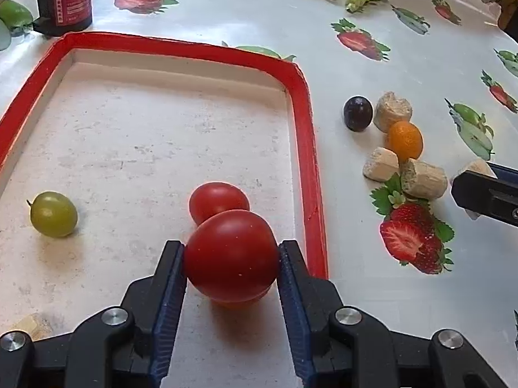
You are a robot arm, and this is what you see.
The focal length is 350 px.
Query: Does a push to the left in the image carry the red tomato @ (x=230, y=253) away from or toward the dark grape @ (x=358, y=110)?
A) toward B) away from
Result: B) away from
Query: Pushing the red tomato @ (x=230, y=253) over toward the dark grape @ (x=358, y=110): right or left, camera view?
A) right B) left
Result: A) right
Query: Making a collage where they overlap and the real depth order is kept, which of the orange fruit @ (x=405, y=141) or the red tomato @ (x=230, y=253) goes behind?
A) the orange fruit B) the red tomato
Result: A) the orange fruit
